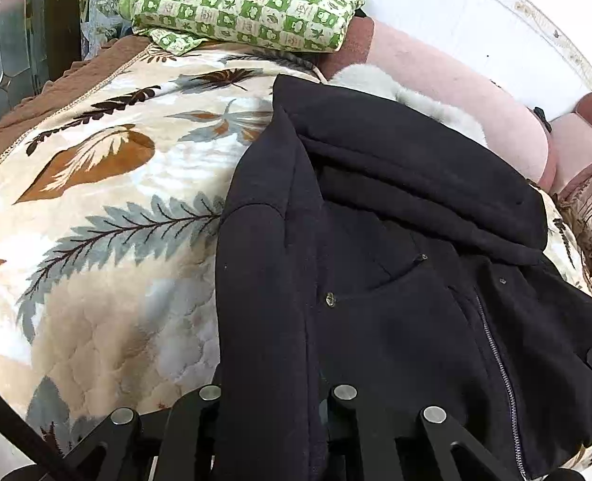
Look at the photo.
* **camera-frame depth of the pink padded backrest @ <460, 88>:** 58 cm
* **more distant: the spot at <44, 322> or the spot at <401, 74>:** the spot at <401, 74>
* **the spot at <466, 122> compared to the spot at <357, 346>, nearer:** the spot at <357, 346>
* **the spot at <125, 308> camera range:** 17 cm
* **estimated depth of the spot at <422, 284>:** 23 cm
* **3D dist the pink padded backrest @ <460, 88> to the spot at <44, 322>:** 86 cm
